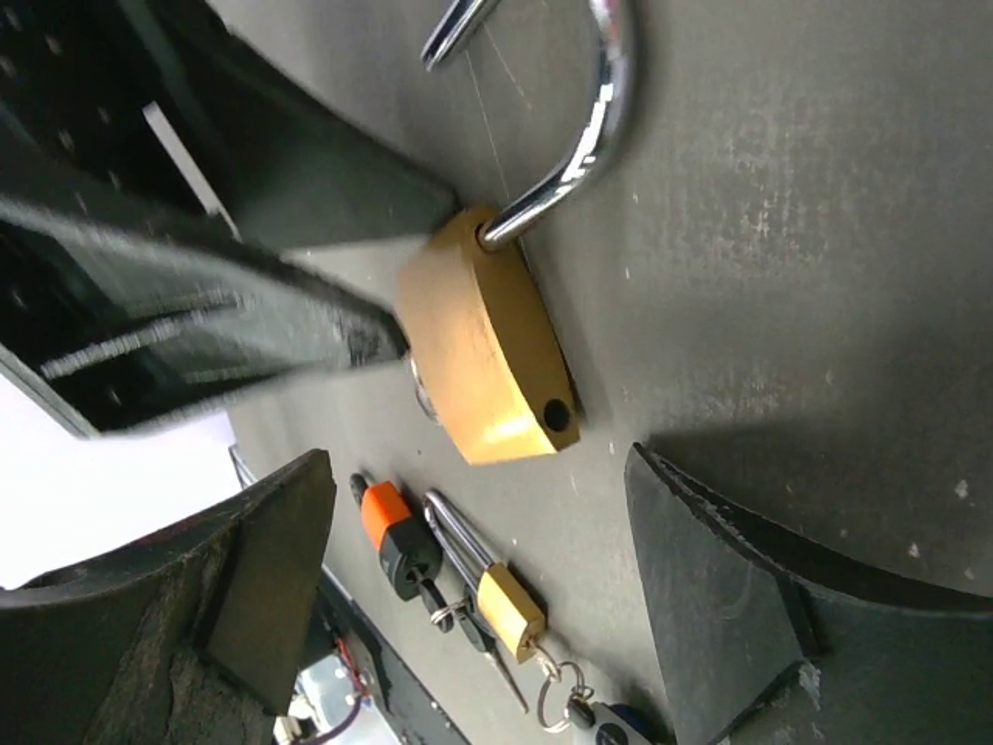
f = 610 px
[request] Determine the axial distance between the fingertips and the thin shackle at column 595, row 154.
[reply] It's 1.4 in.
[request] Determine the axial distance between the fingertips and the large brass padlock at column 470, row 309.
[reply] It's 1.3 in.
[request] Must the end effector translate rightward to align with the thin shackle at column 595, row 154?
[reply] yes
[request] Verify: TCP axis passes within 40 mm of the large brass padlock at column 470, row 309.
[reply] yes
